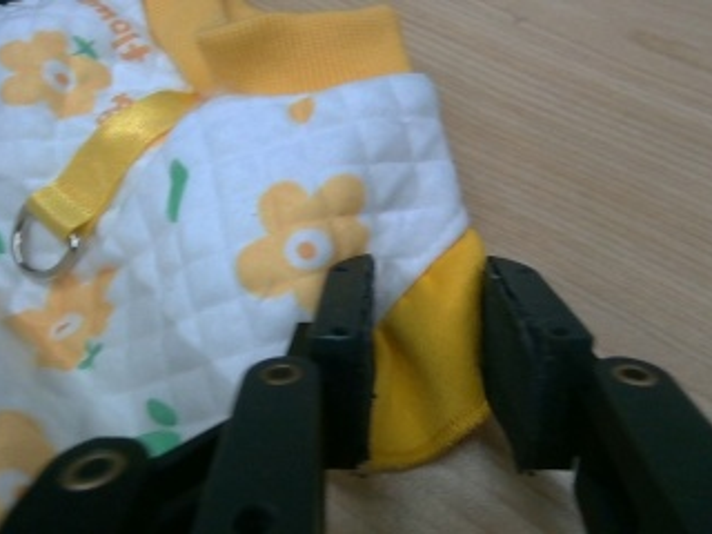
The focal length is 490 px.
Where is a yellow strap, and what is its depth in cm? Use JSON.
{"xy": [67, 205], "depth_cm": 10.6}
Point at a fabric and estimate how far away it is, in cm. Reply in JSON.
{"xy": [297, 179], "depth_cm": 9.0}
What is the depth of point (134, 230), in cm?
9.8
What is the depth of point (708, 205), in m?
0.121
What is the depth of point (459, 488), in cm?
9.6
